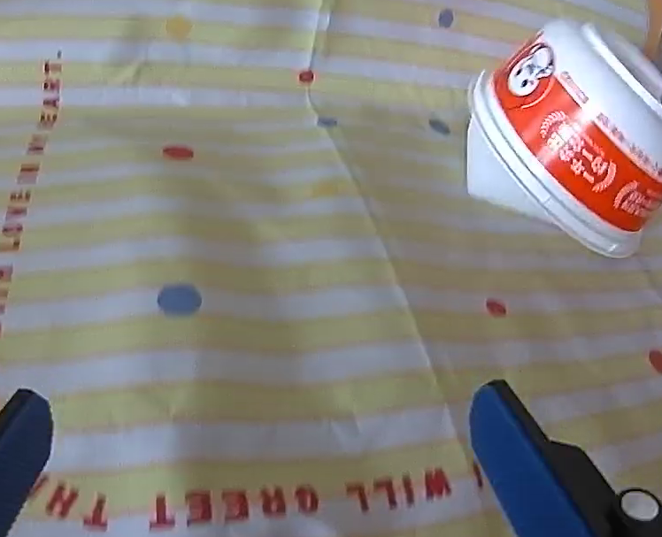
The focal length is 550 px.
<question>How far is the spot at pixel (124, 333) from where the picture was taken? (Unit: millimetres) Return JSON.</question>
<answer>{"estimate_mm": 169}</answer>
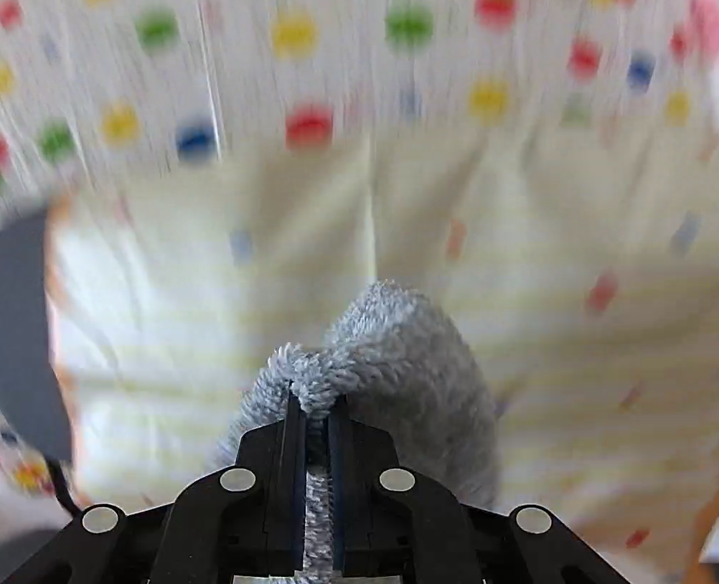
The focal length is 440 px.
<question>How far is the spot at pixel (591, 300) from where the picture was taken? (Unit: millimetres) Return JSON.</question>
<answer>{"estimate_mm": 251}</answer>
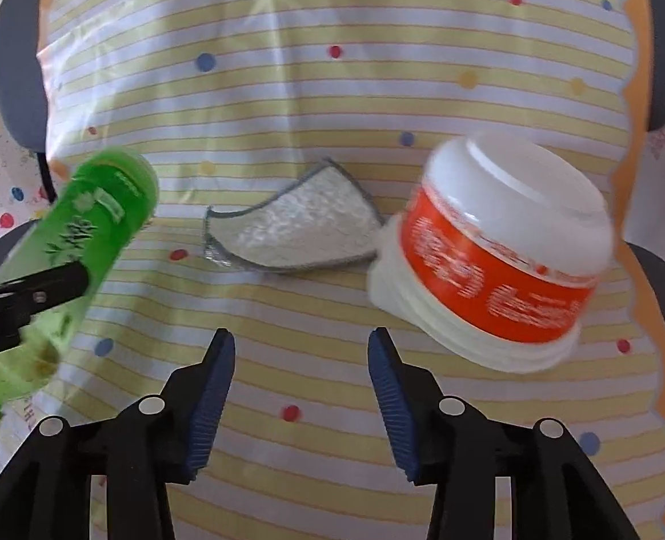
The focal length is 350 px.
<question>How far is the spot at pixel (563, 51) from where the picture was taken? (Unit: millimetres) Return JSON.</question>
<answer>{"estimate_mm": 179}</answer>
